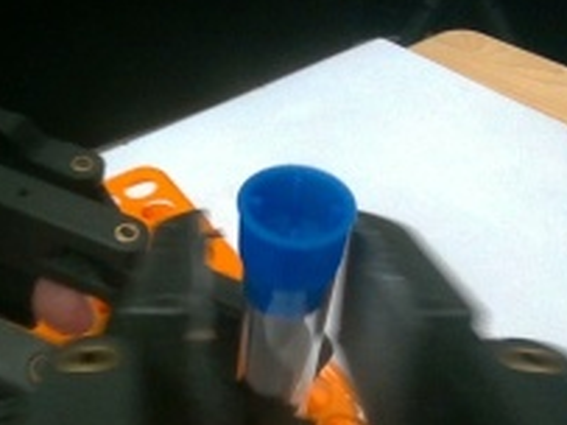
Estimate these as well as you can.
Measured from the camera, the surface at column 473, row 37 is 58.7 centimetres away.
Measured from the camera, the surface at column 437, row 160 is 41.4 centimetres away.
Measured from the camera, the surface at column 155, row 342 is 7.6 centimetres away.
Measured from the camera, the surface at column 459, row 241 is 35.4 centimetres away.
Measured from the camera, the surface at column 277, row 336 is 9.0 centimetres away.
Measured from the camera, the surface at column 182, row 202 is 32.0 centimetres away.
